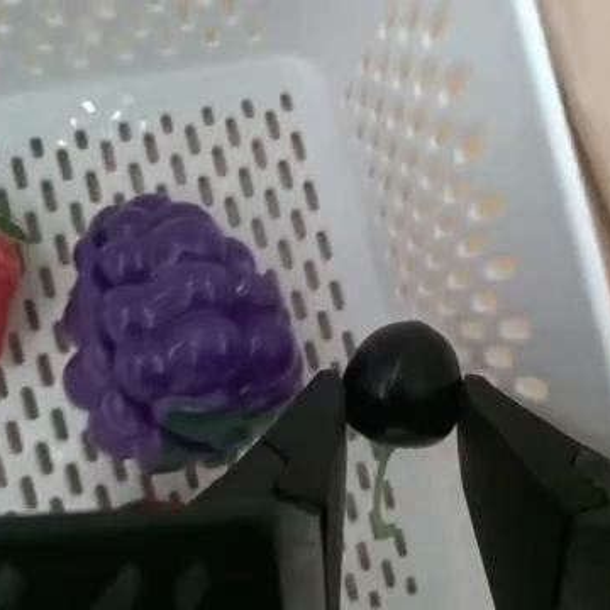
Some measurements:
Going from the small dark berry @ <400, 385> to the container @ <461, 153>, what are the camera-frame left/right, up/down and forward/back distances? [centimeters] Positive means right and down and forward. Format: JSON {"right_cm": 1.2, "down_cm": -4.0, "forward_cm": 1.1}
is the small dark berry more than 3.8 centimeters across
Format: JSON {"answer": false}
